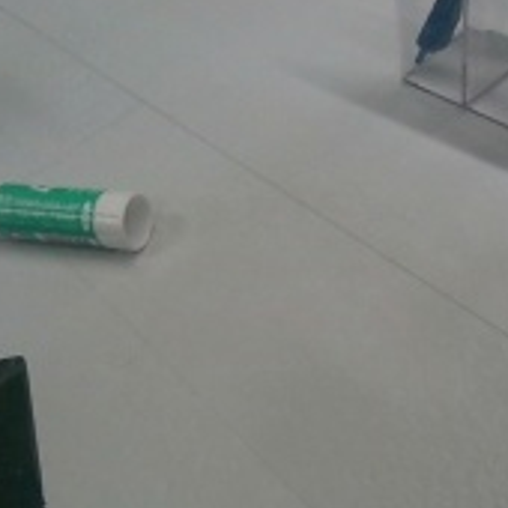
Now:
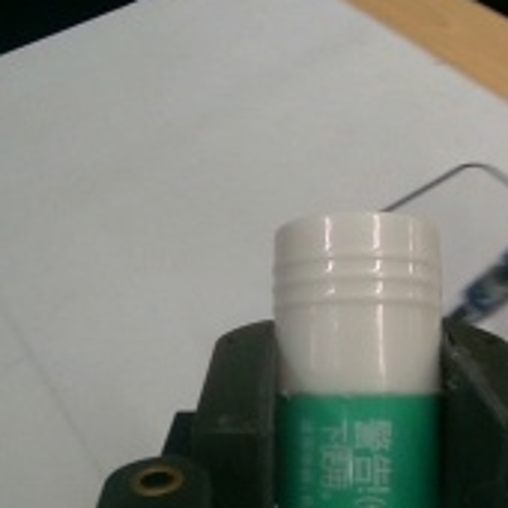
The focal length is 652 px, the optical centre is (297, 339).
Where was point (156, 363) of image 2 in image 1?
[247, 83]
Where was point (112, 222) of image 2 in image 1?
[184, 15]
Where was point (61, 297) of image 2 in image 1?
[157, 65]
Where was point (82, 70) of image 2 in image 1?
out of view
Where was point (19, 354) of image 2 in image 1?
[134, 102]
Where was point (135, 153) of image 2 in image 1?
out of view
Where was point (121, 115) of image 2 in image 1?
out of view
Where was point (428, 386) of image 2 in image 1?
out of view
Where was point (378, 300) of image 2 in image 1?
out of view
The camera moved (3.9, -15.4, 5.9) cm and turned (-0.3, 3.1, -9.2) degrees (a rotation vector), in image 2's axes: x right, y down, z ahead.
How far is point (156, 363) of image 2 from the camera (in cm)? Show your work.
Match in image 1: (247, 83)
Lens distortion: small
Corrected for the turn = (247, 83) rotated by (0.3, -3.1, 9.2) degrees = (254, 70)
Shift in y = 70 - 363 = -293 px
Pixels from centre = 70 - 339 = -269 px
Depth = (focal length × move down - pixels from centre × move ahead) / shift = (652 × (-15.4) - (-269) × 5.9) / (-293) = (-10040.8 - (-1587.1)) / (-293) = -8453.7 / (-293) = 28.9 cm
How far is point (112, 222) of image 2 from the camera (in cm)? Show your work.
Match in image 1: (184, 15)
Lens distortion: small
Corrected for the turn = (184, 15) rotated by (0.3, -3.1, 9.2) degrees = (202, -9)
Shift in y = -9 - 222 = -231 px
Pixels from centre = -9 - 339 = -348 px
Depth = (focal length × move down - pixels from centre × move ahead) / shift = (652 × (-15.4) - (-348) × 5.9) / (-231) = (-10040.8 - (-2053.2)) / (-231) = -7987.6 / (-231) = 34.6 cm
